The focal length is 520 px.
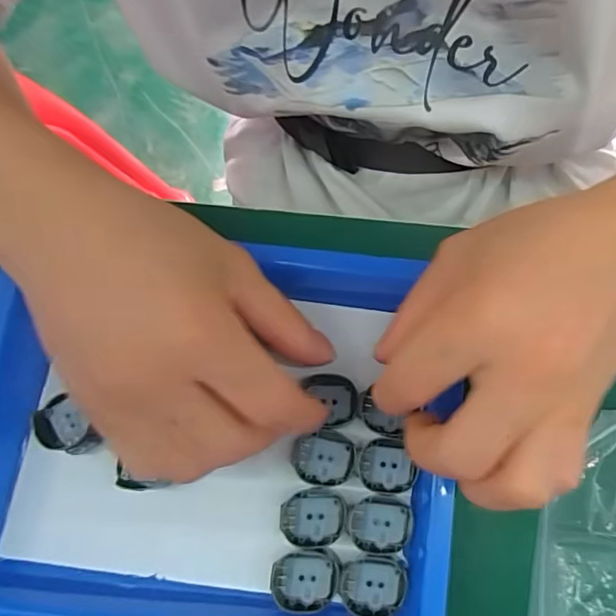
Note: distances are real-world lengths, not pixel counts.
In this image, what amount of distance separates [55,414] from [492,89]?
0.865 feet

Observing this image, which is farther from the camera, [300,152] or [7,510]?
[300,152]

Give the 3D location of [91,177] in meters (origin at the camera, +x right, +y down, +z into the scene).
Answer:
(-0.076, -0.048, 0.224)

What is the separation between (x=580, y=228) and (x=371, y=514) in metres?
0.152

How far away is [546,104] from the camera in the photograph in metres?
0.248

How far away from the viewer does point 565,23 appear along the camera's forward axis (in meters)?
0.214

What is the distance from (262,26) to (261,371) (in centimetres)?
19.1

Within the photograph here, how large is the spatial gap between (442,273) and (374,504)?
4.35 inches

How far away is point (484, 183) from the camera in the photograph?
0.349 meters

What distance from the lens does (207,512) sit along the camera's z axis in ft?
0.822

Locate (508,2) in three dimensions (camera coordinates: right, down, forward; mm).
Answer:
(89, -132, 218)

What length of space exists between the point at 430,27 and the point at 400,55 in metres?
0.021

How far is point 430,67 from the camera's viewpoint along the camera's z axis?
26.2 cm

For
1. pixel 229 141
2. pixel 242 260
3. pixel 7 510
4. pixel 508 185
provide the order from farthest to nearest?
pixel 229 141 → pixel 508 185 → pixel 7 510 → pixel 242 260

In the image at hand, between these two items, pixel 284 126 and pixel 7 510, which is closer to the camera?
pixel 7 510

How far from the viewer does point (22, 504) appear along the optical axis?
10.69 inches

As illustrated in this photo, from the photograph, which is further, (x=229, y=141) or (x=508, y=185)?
(x=229, y=141)

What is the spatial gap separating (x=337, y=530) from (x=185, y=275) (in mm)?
127

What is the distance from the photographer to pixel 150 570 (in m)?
0.247

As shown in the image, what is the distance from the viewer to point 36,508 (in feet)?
0.881

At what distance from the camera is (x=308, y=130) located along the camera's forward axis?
37.7 centimetres

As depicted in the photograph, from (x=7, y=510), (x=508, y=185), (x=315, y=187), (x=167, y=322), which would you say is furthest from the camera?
(x=315, y=187)

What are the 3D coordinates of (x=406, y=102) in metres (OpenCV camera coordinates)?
(0.056, -0.108, 0.276)
